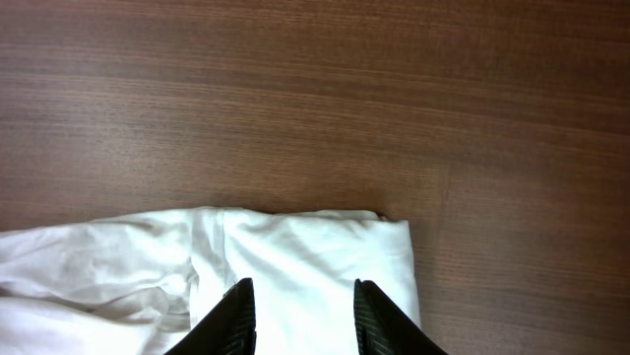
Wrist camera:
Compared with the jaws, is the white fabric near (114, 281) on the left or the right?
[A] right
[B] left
B
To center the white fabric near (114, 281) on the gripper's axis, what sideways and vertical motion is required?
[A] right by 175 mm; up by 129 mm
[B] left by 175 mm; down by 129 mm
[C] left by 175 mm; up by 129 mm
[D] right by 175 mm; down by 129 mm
B
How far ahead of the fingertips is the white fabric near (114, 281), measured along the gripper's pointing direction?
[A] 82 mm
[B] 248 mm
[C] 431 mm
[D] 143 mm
D
